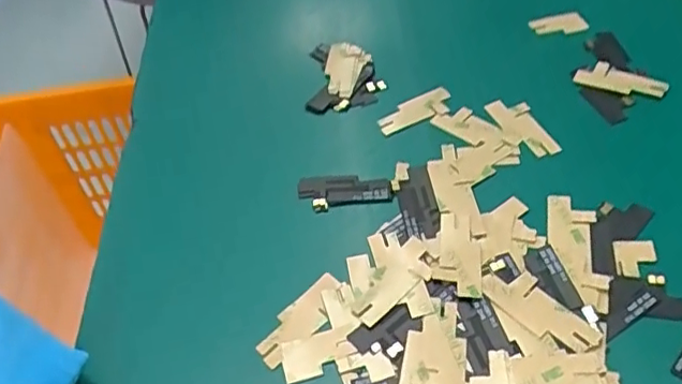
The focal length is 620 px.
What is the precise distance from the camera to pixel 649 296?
0.223 metres

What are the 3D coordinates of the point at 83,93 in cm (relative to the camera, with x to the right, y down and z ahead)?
(-34.5, -13.1, 82.8)

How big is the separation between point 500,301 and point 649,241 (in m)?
0.065

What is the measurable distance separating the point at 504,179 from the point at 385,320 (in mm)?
87

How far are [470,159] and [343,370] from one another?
11.2 centimetres

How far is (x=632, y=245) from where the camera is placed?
23.7cm

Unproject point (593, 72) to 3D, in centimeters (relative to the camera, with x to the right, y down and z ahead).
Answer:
(12.4, -5.9, 30.5)

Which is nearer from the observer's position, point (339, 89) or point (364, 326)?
point (364, 326)

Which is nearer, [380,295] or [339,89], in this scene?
[380,295]

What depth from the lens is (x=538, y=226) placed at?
247mm

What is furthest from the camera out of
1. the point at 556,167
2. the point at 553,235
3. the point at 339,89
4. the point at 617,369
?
the point at 339,89

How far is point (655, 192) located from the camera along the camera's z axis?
0.253m

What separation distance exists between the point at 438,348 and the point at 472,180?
8.1cm

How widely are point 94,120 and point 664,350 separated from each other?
83.8 cm

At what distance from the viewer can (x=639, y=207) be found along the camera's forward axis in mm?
251

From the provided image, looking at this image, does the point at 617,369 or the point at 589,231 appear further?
the point at 589,231

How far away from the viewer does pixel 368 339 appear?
219 millimetres

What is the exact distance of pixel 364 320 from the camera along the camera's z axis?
0.737 feet

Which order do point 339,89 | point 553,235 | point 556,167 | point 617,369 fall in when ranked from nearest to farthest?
point 617,369
point 553,235
point 556,167
point 339,89

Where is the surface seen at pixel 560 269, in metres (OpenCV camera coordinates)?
(0.082, 0.029, 0.231)

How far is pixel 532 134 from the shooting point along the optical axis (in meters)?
0.281

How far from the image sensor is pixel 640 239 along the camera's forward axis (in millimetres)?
238
